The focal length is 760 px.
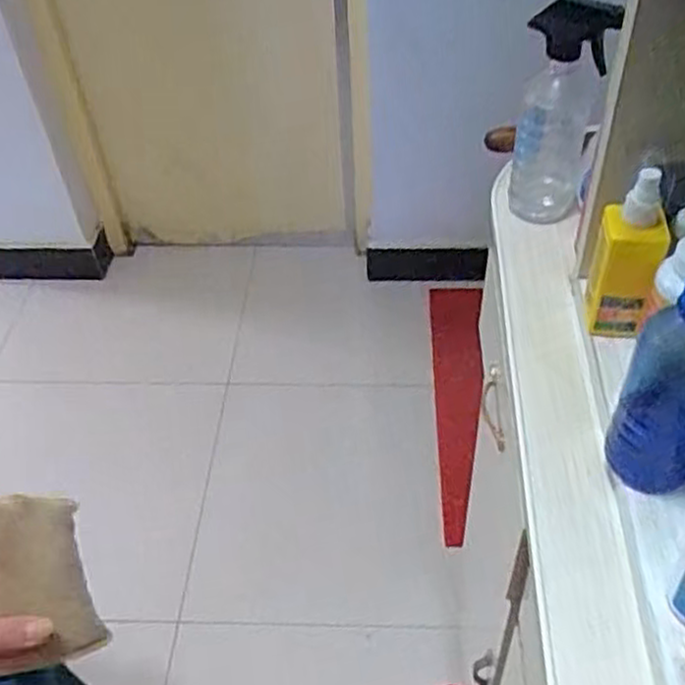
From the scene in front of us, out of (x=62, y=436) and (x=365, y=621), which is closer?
(x=365, y=621)

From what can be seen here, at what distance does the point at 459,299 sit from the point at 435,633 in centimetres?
97.0

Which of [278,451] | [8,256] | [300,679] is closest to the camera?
[300,679]

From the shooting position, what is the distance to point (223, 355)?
6.261 feet

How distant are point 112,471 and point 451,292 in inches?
38.74

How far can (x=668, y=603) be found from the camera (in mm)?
485

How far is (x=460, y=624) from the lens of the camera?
1390mm

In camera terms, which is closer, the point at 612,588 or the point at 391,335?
the point at 612,588

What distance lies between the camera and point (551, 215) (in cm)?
80.3

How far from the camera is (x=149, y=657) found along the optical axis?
4.589 ft

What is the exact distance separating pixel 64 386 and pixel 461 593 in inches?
43.72

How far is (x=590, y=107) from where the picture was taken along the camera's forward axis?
2.423ft

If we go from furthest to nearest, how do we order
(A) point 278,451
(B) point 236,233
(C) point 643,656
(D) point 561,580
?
1. (B) point 236,233
2. (A) point 278,451
3. (D) point 561,580
4. (C) point 643,656

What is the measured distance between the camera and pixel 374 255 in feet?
6.910

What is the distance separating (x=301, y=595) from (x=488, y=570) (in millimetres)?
369

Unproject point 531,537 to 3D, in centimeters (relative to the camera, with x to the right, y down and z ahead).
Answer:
(15.1, 15.6, 60.6)

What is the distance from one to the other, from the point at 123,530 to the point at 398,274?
0.979m

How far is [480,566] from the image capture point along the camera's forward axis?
1.458 metres

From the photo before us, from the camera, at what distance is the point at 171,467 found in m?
1.753

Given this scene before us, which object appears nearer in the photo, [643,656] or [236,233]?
[643,656]

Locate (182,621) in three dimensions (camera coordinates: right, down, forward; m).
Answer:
(-0.302, 0.527, 1.445)

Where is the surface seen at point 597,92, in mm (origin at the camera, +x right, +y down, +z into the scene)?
(244, -239, 729)
